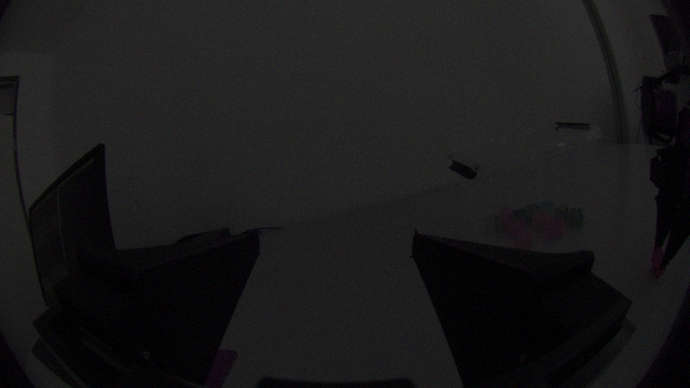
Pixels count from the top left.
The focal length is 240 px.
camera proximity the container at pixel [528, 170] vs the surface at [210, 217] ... the container at pixel [528, 170]
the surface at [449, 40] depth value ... 67.6 cm
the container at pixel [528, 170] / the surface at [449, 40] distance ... 63.3 cm
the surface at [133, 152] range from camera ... 85.7 cm
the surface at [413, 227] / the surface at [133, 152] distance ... 119.8 cm
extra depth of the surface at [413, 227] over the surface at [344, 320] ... 24.7 cm
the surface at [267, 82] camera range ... 75.8 cm
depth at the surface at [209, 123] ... 80.1 cm
